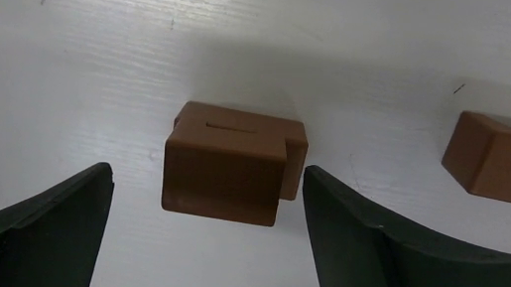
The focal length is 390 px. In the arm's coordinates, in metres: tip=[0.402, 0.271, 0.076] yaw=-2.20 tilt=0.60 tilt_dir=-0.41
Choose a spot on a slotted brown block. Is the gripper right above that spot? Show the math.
Slotted brown block: pixel (233, 161)
Going straight down, the gripper lands at: (205, 173)
Error right in the image ~ 0.011 m
Error up in the image ~ 0.008 m
Image right, in the arm's axes = (cos(yaw), sin(yaw)) = (cos(-2.20), sin(-2.20)) = (-0.589, -0.808)
Image up, in the arm's axes = (-sin(yaw), cos(yaw)) = (0.808, -0.589)
Move = error right * image right + error up * image up = 0.011 * (-0.589, -0.808) + 0.008 * (0.808, -0.589) = (0.000, -0.014) m
New position = tip + move = (0.402, 0.271) + (0.000, -0.014) = (0.402, 0.257) m
Distance to move = sqrt(0.000**2 + (-0.014)**2) = 0.014 m
Lined up (within 0.02 m)? 0.014 < 0.02, so yes
